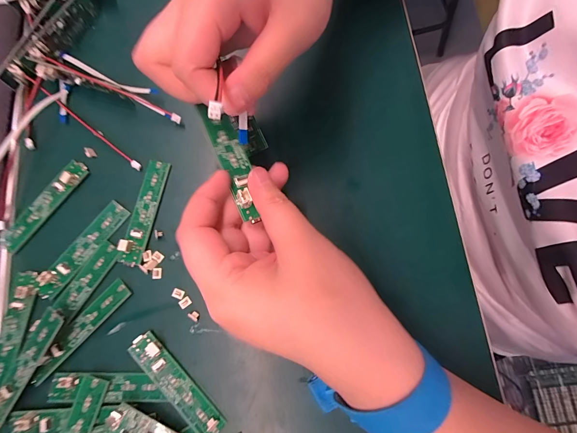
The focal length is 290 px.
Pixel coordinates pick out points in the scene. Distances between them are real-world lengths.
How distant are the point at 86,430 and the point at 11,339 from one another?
0.281 feet

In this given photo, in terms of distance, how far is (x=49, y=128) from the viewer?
0.246 metres

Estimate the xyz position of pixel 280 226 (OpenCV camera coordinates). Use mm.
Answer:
(-4, 5, 142)

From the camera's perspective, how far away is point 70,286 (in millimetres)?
217

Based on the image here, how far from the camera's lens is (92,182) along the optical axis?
0.780 feet

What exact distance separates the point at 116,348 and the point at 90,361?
19 mm

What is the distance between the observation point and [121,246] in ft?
0.710

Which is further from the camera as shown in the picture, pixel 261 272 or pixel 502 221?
pixel 502 221

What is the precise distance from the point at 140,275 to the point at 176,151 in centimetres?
10.2

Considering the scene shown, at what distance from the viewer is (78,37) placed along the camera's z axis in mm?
264

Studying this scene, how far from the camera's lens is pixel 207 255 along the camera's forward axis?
131mm

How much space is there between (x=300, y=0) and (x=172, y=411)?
10.08 inches

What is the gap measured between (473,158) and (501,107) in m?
0.056

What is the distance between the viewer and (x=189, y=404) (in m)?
0.199

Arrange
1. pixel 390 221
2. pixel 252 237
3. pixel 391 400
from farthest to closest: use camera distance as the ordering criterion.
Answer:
pixel 390 221
pixel 252 237
pixel 391 400

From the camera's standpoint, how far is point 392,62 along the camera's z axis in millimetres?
265

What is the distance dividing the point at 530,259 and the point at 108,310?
0.279 metres

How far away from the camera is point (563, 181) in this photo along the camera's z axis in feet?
0.504

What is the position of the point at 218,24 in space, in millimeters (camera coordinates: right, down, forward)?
(-33, -89, 136)

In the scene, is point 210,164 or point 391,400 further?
point 210,164

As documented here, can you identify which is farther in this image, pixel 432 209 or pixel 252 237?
pixel 432 209

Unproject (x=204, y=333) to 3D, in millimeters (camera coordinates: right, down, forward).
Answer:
(-61, 84, 211)

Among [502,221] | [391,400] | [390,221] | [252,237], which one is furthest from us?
[390,221]
